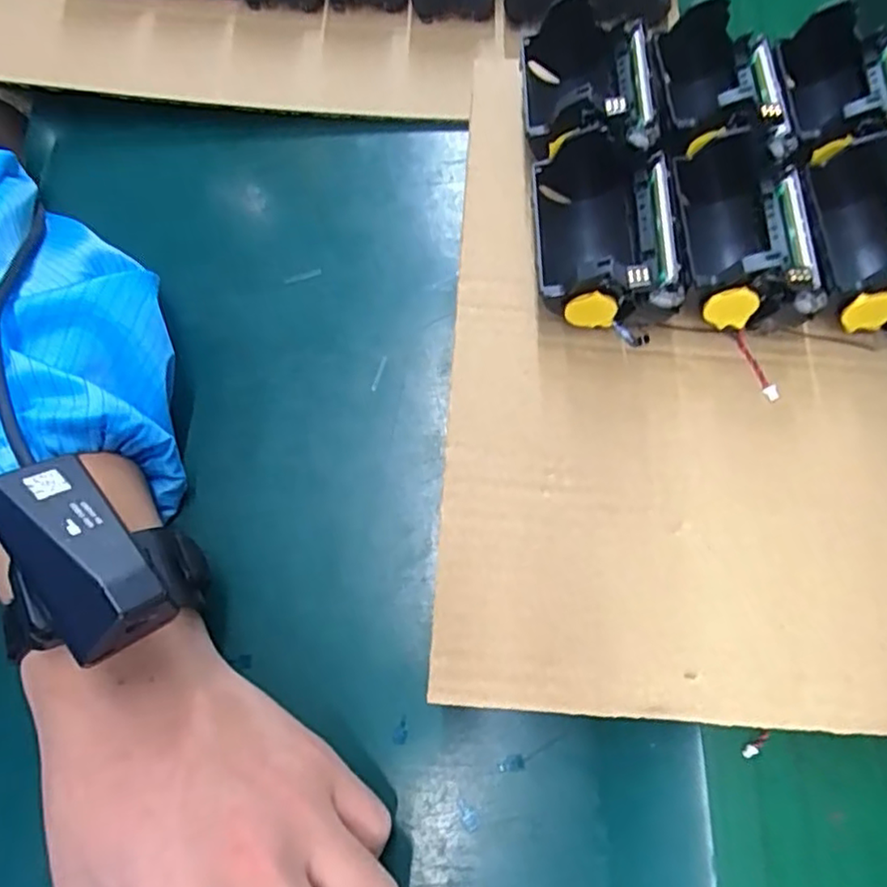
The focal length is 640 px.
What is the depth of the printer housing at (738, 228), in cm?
25.6
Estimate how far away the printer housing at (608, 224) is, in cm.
25.6
